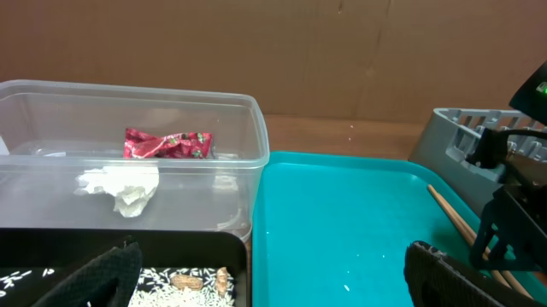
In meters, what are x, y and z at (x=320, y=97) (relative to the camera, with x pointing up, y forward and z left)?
(0.126, 0.613, -0.104)

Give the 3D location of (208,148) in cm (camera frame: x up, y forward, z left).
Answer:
(0.7, 35.8, 8.5)

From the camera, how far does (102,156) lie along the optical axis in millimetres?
390

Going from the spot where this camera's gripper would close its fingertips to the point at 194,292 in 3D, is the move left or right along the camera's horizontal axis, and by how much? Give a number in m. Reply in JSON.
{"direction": "left", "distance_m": 0.069}

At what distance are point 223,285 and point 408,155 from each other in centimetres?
43.2

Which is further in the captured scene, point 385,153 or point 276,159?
point 385,153

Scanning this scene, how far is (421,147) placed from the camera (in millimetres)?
493

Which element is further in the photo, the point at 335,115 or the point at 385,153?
the point at 335,115

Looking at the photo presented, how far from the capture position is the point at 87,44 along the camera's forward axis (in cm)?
51.0

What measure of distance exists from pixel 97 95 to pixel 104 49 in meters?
0.203

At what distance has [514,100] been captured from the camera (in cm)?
24.1

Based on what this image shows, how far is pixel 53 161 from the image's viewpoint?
0.724 ft

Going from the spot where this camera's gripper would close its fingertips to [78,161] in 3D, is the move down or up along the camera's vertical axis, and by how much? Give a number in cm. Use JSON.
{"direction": "up", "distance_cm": 2.8}

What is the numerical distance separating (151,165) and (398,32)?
54.6cm

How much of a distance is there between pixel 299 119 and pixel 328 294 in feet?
1.351

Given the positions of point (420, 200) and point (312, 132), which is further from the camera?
point (312, 132)

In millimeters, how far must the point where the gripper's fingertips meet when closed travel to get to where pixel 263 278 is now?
189

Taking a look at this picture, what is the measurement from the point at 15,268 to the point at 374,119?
2.132 feet

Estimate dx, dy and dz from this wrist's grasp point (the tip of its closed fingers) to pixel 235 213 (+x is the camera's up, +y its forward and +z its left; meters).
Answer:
(-0.029, 0.197, 0.039)

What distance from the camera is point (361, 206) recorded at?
38.2cm

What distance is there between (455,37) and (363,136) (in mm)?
284

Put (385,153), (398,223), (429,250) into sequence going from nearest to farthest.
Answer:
(429,250), (398,223), (385,153)

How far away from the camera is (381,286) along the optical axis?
0.907ft

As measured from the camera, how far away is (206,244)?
25.3 cm

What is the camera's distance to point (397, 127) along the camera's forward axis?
64.7 cm

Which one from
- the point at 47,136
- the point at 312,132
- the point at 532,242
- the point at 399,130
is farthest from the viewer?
the point at 399,130

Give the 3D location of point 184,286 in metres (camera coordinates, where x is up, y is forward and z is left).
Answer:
(-0.118, 0.247, 0.080)
